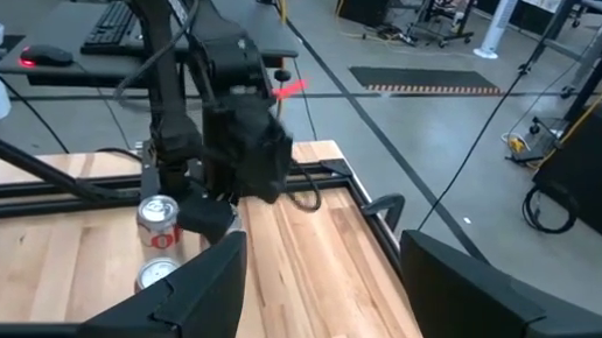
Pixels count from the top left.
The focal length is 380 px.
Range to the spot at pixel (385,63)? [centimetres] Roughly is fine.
About 388 centimetres.
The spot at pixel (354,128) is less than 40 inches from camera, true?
Nope.
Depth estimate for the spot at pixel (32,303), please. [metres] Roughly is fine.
It's roughly 0.53 metres from the lens.
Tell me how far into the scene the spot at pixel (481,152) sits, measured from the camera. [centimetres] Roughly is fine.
275 centimetres or so.
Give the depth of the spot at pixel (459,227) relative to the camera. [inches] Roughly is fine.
Its depth is about 81 inches.
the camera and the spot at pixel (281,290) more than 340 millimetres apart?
Yep.
